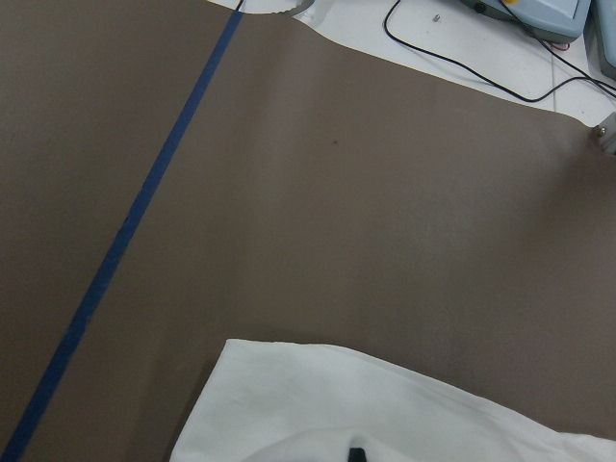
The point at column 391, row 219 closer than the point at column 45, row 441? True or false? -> false
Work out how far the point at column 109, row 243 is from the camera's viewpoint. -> 0.298 meters
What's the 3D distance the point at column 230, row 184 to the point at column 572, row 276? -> 0.280 meters
